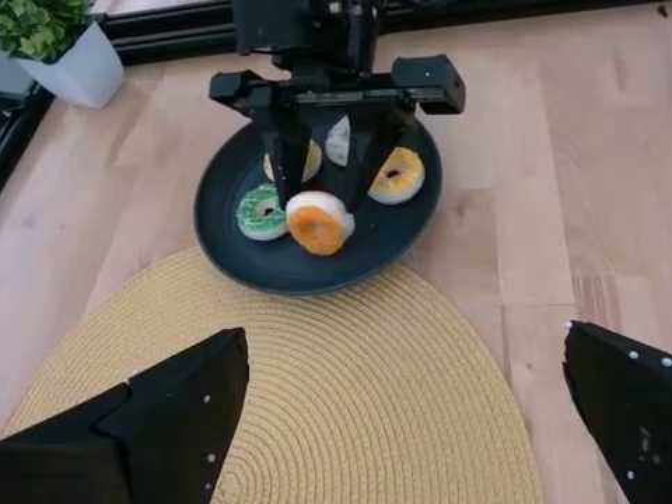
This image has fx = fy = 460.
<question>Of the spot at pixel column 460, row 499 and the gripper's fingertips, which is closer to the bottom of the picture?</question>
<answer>The spot at pixel column 460, row 499 is closer to the bottom edge than the gripper's fingertips.</answer>
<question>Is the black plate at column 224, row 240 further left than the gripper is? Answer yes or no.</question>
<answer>yes</answer>
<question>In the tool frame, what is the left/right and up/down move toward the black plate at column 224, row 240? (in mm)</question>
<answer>In the end effector's frame, pointing the fingers straight at the black plate at column 224, row 240 calls for a shift of 117 mm left and 53 mm down.</answer>
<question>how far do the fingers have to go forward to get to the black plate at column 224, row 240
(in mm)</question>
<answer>Ignoring sideways offset, the black plate at column 224, row 240 is ahead of the fingertips along the tool axis by 238 mm.</answer>
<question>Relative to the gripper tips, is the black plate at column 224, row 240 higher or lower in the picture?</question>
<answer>The black plate at column 224, row 240 is higher in the picture.</answer>
